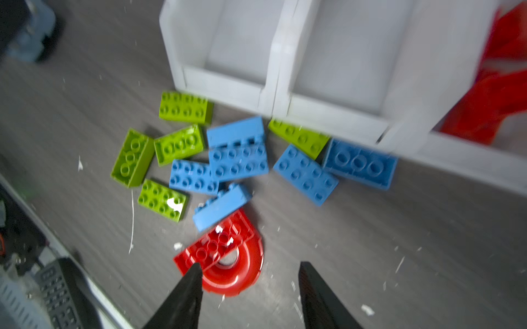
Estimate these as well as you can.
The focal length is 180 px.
Question: With pixel x growing to the right, is the gripper's x-coordinate larger or smaller than the blue brick at (295, 166)'s in the camera image?
Answer: smaller

Question: Should I tell a person facing the camera to turn to their right from the blue brick at (295, 166) to find the blue lego at (191, 177)?
Answer: yes

Question: Which is safer from a crop that removes the top part of the photo, the blue brick at (295, 166) or the glossy red plastic brick at (233, 231)?
Answer: the glossy red plastic brick

